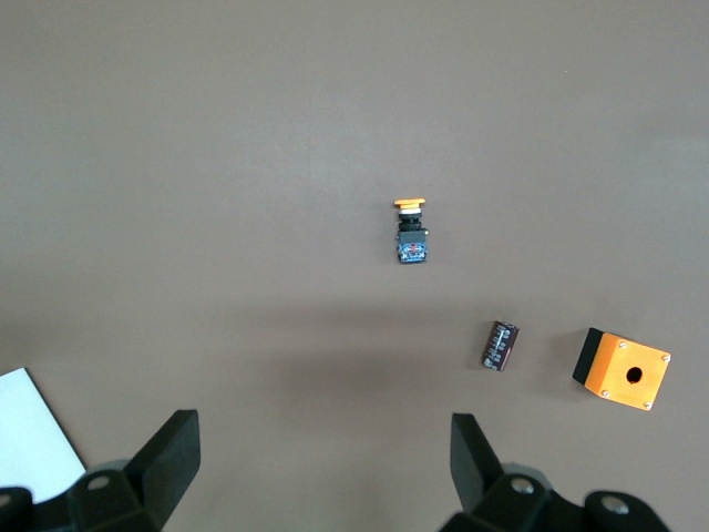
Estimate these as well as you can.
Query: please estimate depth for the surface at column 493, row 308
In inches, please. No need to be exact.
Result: I'd estimate 23 in.
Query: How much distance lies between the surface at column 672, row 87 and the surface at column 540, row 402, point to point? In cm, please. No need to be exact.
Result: I'd say 45 cm.
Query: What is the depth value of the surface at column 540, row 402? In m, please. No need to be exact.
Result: Its depth is about 0.60 m.
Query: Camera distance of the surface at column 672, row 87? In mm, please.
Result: Around 553 mm.
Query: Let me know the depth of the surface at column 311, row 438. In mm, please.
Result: About 596 mm from the camera.
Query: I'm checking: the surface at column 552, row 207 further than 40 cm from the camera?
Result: Yes
